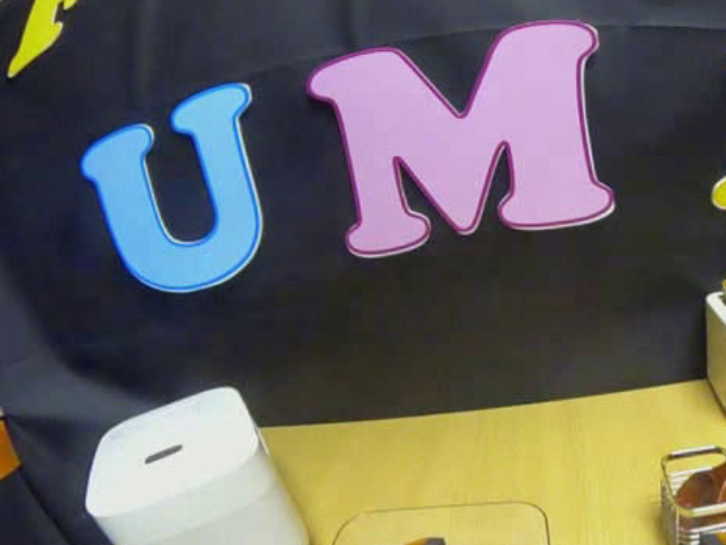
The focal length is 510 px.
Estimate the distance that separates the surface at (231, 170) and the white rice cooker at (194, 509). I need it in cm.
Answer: I get 47.9 centimeters.
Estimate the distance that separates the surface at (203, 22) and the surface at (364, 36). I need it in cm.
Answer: I get 24.8 centimeters.
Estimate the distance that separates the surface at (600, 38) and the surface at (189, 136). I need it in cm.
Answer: I get 56.8 centimeters.
